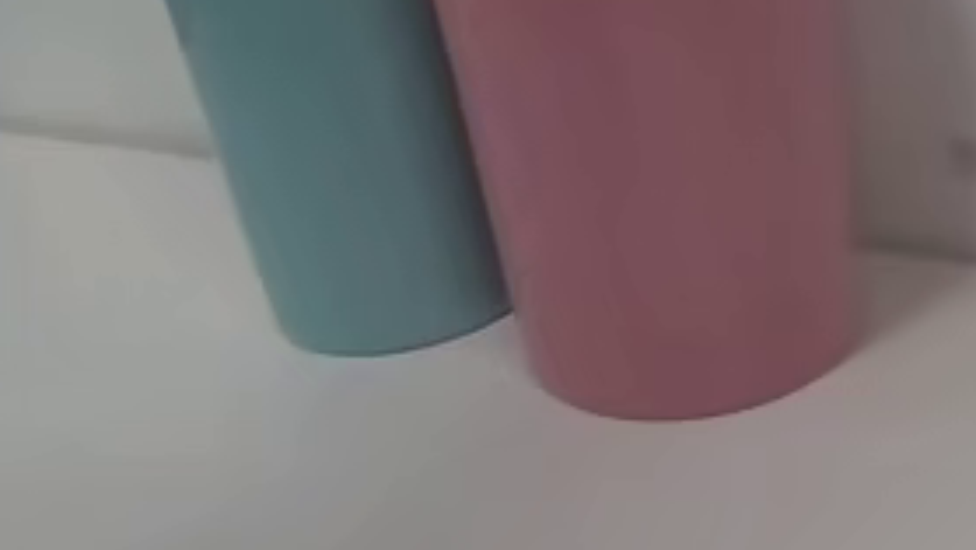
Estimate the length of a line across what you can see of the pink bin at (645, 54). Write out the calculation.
True size ≈ 14.3 cm
Opposite edges: (477, 154), (838, 54)
Apparent size = √((838 - 477)² + (154 - 54)²) = 375 px
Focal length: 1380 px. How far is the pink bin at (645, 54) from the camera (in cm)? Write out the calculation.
Distance = focal length × true size / apparent size = 1380 × 14.3 / 375 = 52.6 cm
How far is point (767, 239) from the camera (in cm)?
52.1
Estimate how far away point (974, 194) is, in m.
0.60
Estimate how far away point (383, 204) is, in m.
0.62
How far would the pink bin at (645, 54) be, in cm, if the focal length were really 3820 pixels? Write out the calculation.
Distance = focal length × true size / apparent size = 3820 × 14.3 / 375 = 145.7 cm
